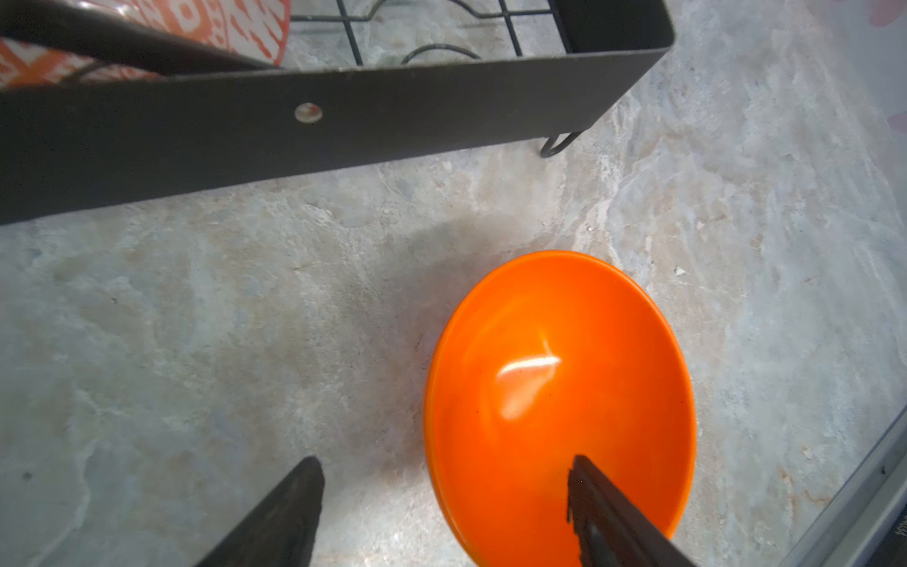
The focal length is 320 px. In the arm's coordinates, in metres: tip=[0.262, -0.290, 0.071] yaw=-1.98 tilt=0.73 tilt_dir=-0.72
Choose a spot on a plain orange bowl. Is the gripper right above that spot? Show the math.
Plain orange bowl: at (559, 383)
Where the gripper would land: (438, 468)
Offset right in the image ≈ 0.066 m
Offset up in the image ≈ 0.021 m
Image right, in the arm's axes = (cos(yaw), sin(yaw)) = (cos(-1.98), sin(-1.98)) = (-0.398, -0.917)
Image up, in the arm's axes = (-sin(yaw), cos(yaw)) = (0.917, -0.398)
Move = offset right · image right + offset up · image up = 0.066 · (-0.398, -0.917) + 0.021 · (0.917, -0.398) = (-0.007, -0.069) m
New position = tip + move = (0.262, -0.290) + (-0.007, -0.069) = (0.255, -0.359) m
Distance to move = √((-0.007)² + (-0.069)²) = 0.069 m
Lined up (within 0.02 m)? 0.069 ≥ 0.02, so no
